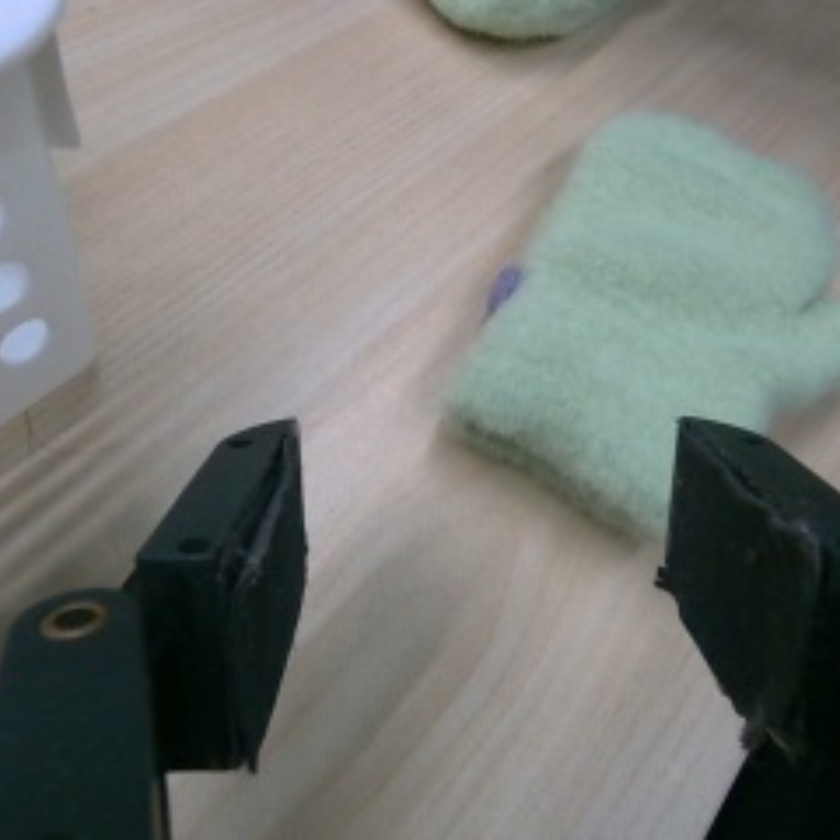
The green plush cloth near [670, 323]: how wide?
1) 5.1 cm
2) 7.1 cm
3) 10.1 cm

2) 7.1 cm

